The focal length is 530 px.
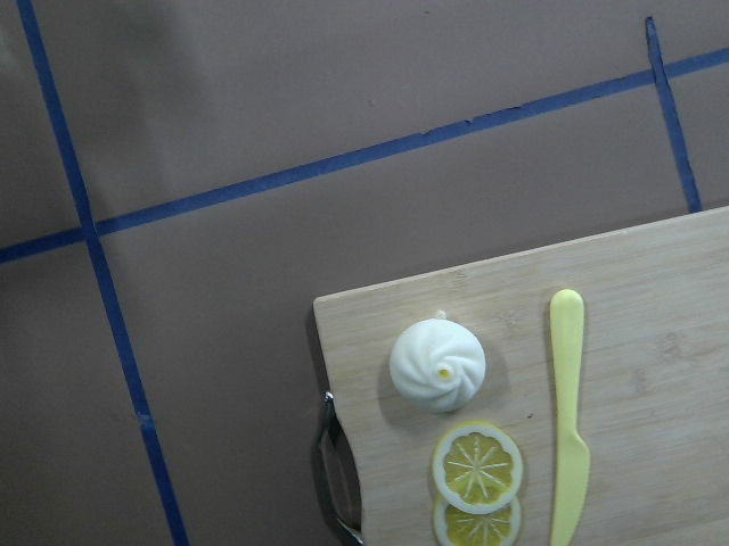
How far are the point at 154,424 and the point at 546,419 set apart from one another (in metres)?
0.264

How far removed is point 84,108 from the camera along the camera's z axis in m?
0.358

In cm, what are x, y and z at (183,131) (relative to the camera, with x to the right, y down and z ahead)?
(-12.3, -9.8, 35.9)

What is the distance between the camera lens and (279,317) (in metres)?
0.362

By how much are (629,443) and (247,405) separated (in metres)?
0.257

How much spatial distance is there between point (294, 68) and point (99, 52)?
0.434 ft

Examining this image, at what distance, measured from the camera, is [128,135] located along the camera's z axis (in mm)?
358

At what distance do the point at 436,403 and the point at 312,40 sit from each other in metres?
0.252

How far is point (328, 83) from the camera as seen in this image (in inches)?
14.14

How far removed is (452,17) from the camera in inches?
14.13

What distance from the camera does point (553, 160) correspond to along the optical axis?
1.187 feet

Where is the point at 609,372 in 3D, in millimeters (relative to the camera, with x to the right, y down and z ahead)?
(162, 64, 350)

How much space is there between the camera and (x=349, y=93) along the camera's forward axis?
0.359 meters

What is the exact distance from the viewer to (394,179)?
361 millimetres

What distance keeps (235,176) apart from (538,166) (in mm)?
206

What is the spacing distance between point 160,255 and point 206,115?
10.0 centimetres

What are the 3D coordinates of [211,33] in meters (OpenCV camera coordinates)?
(-0.104, -0.164, 0.358)

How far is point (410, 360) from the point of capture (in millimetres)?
319
